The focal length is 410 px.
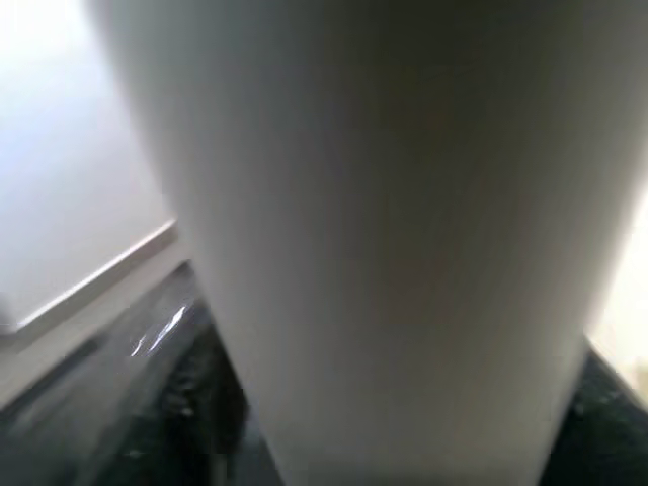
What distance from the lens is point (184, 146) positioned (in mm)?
53

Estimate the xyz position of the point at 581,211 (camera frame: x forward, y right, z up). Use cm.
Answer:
(5.3, 3.3, 0.4)

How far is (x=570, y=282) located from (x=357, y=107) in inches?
1.55

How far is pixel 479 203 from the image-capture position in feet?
0.161

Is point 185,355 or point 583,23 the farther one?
point 185,355

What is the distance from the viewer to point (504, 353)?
0.199 ft

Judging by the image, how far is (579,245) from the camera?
2.19 inches

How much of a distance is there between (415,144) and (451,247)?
1.5 cm

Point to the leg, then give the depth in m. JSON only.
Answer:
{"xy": [386, 223], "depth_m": 0.050}

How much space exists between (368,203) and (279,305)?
0.82 inches

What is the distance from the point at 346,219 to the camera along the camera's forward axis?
0.166 ft

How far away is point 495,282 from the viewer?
5.5 cm

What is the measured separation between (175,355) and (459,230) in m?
0.045

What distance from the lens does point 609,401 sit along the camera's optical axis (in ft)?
0.209

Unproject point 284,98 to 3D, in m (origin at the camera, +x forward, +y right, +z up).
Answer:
(0.045, -0.005, 0.015)

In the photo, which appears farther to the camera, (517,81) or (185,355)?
(185,355)

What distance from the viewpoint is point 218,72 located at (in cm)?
4.5
